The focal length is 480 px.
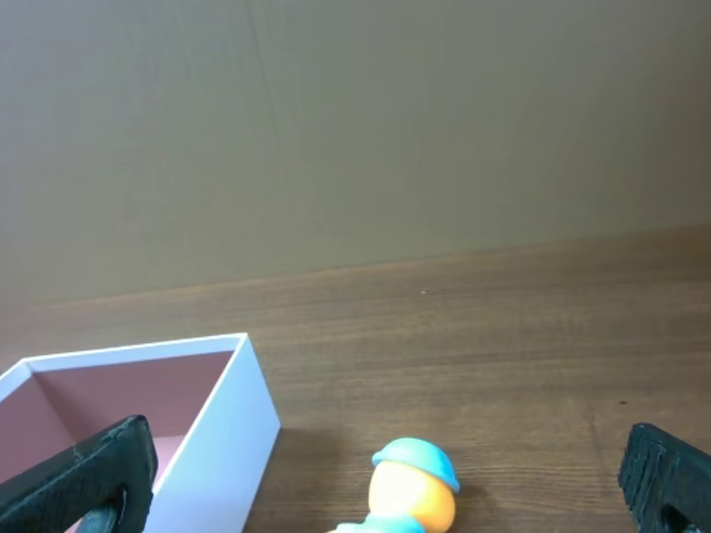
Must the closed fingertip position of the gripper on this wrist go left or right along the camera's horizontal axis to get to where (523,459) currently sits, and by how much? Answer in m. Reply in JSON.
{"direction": "right", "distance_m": 0.103}

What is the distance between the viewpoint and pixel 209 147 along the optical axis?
61.0cm

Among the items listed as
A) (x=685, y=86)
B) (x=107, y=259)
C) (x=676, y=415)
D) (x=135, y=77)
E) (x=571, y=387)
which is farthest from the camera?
(x=107, y=259)

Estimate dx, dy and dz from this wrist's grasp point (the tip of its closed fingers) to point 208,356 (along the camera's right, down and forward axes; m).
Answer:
(-0.113, 0.030, 0.262)

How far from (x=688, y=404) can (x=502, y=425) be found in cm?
12.9

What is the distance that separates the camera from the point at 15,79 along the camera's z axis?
61.3 cm

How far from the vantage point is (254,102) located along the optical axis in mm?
575

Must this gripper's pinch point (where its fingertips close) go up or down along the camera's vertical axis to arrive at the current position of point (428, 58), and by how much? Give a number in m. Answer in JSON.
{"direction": "up", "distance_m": 0.262}

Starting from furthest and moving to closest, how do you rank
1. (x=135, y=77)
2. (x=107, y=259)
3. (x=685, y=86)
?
(x=107, y=259) → (x=135, y=77) → (x=685, y=86)

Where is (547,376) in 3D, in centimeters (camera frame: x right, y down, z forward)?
(15.3, 8.8, 37.1)

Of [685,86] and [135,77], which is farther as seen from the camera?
[135,77]

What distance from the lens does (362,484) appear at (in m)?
0.318

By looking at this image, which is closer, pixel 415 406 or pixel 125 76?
pixel 415 406

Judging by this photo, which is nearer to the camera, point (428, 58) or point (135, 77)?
point (428, 58)

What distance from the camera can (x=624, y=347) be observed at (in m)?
0.382

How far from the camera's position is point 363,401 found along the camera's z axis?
0.394 meters

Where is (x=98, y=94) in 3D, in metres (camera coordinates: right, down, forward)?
(-0.308, -0.208, 0.603)

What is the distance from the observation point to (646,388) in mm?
336

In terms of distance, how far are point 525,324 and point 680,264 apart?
0.644ft

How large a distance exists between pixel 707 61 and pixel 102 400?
0.654 meters

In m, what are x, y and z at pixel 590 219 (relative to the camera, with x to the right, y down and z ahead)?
(0.289, -0.057, 0.567)

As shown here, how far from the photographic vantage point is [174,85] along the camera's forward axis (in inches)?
22.90

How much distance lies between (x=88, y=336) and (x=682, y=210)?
2.420ft

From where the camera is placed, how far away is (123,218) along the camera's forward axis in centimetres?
67.8

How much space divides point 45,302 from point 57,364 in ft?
1.433

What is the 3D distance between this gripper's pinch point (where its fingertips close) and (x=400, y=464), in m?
0.193

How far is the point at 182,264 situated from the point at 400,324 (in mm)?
358
